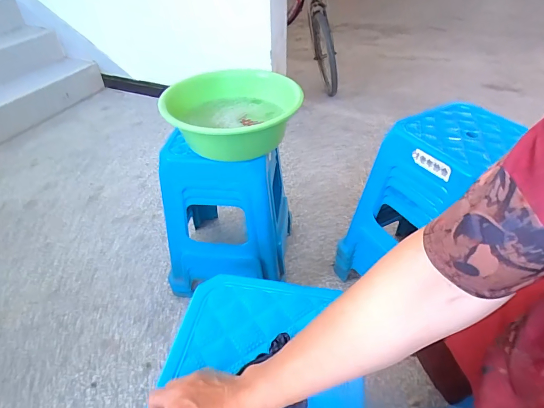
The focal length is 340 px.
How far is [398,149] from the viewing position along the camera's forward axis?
2.628 feet

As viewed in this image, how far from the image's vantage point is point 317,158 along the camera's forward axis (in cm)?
173.9

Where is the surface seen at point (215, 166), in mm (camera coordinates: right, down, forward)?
(-136, -90, 828)

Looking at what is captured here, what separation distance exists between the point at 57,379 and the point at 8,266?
1.842ft

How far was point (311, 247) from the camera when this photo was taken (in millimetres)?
1299

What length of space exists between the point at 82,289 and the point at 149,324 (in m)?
0.302

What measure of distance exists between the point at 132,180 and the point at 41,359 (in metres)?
0.860

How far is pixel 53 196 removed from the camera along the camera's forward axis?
1.634 metres

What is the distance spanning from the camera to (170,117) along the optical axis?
0.751 m

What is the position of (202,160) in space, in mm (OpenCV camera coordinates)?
(-168, -104, 827)

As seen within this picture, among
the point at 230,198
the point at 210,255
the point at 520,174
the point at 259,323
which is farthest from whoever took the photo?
the point at 210,255

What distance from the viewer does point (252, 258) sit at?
0.973 meters

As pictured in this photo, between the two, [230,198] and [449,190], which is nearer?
[449,190]

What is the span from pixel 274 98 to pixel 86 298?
2.953 feet

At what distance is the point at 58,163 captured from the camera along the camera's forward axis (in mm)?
1787

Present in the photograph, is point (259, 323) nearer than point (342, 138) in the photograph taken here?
Yes

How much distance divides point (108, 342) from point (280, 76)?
923 mm

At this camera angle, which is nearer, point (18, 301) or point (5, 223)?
point (18, 301)

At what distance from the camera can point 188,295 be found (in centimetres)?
116.3

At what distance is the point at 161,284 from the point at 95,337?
0.245 m

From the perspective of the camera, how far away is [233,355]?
47.6 cm

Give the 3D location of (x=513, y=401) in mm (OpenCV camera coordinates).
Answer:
(245, 201, 350)

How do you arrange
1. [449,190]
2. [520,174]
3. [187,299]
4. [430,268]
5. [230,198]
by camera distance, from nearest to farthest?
[520,174] < [430,268] < [449,190] < [230,198] < [187,299]
